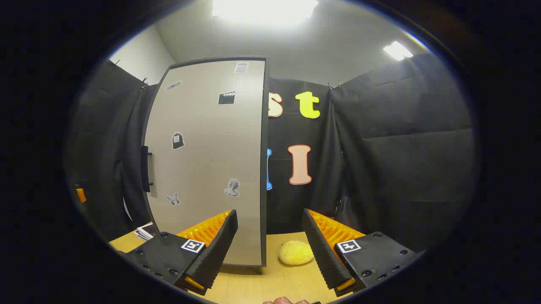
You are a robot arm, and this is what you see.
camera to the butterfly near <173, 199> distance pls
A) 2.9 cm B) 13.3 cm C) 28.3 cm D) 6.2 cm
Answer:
C
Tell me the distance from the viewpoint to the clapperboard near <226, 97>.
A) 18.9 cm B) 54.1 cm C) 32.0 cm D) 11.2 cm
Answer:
C
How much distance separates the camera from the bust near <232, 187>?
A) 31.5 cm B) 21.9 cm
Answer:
A
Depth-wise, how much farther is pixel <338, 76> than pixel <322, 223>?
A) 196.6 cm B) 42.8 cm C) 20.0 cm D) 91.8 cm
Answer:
D
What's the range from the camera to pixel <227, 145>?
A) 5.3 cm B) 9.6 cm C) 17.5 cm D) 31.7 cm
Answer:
D
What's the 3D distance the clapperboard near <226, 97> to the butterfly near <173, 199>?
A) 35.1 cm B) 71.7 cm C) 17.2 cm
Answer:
A
